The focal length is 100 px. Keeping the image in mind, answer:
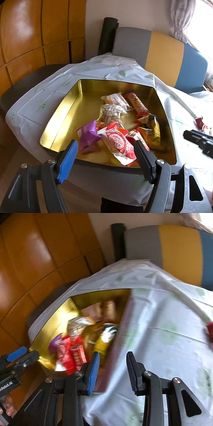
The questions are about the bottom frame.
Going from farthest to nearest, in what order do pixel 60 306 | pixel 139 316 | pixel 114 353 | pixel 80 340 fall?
pixel 60 306 > pixel 139 316 > pixel 80 340 > pixel 114 353

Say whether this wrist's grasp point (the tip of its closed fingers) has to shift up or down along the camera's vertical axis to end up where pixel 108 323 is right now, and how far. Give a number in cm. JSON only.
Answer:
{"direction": "up", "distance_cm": 3.6}

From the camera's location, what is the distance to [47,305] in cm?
63.7

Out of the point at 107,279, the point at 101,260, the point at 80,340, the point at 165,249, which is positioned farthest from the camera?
the point at 101,260

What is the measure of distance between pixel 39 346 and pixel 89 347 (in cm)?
22.2

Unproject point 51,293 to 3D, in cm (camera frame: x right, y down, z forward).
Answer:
(-54.0, -26.6, 86.2)

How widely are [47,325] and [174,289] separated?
1.544ft

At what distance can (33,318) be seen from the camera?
60.0 cm

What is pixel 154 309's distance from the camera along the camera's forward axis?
270 mm

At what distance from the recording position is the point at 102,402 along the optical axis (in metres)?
0.142

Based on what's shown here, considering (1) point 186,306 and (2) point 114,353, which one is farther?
(1) point 186,306

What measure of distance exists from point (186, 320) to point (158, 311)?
0.088 metres

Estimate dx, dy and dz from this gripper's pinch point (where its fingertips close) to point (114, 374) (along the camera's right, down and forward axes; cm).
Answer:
(0.5, 6.2, 5.2)

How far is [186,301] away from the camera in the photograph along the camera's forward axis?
0.239m

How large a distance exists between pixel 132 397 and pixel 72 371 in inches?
5.11

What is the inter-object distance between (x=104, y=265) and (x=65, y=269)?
647 millimetres

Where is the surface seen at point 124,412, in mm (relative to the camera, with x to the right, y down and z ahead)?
(27, 157, 115)

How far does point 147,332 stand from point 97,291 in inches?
8.48

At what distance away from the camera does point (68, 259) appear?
91.5 cm

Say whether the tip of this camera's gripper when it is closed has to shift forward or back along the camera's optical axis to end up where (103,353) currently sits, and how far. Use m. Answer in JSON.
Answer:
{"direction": "forward", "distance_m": 0.057}

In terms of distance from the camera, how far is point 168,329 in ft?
0.675

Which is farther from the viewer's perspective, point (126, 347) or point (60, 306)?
point (60, 306)

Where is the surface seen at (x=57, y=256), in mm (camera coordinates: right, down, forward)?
(-508, -655, 803)

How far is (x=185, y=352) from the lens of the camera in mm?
151

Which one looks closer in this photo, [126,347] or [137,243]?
[126,347]

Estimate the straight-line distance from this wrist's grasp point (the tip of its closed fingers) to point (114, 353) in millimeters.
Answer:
44

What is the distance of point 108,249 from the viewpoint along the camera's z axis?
121.1 cm
